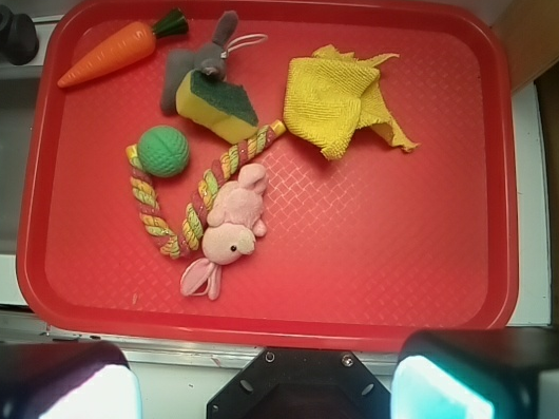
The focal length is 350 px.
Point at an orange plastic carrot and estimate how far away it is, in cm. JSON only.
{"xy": [109, 53], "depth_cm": 29.1}
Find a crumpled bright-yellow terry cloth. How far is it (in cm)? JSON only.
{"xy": [332, 106], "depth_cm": 26.4}
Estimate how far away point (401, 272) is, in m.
0.280
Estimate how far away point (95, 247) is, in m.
0.291
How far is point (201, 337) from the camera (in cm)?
26.8
